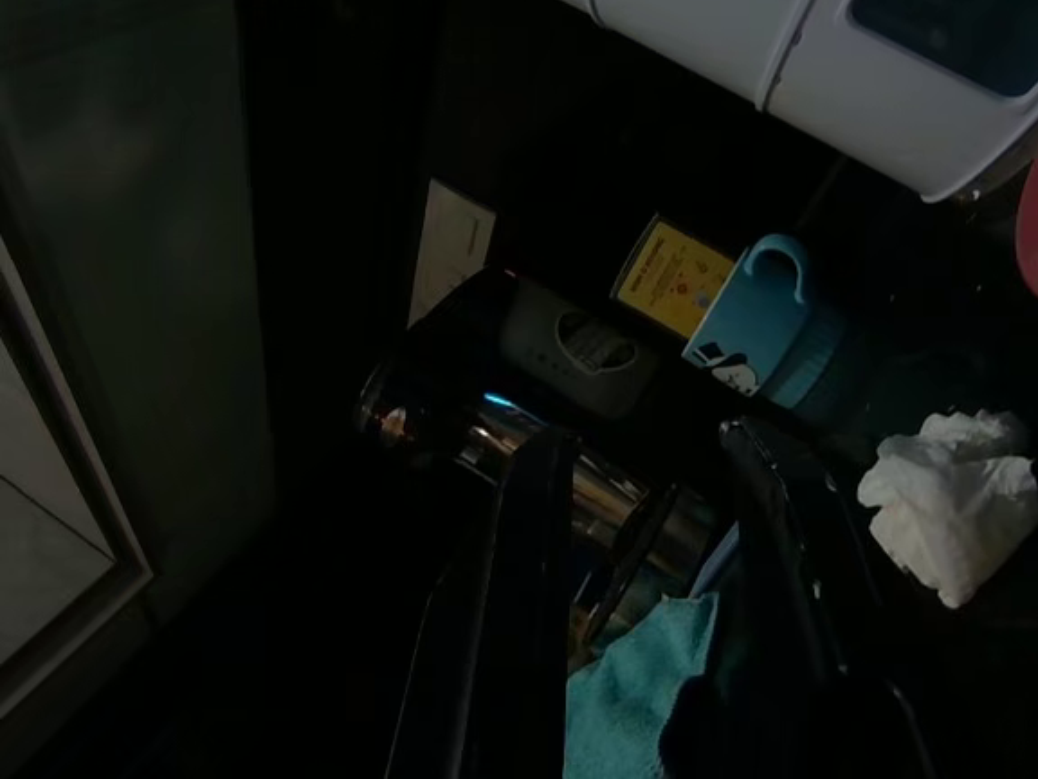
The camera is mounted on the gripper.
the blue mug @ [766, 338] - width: 83 millimetres
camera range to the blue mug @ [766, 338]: 470 millimetres
